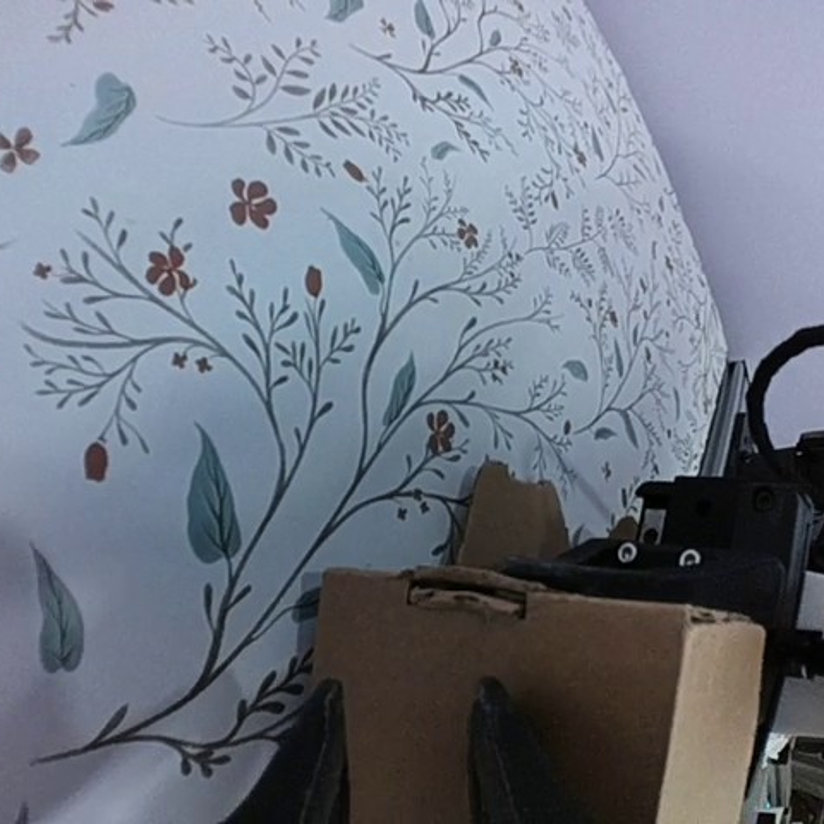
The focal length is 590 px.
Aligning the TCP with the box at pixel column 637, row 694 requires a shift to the right.
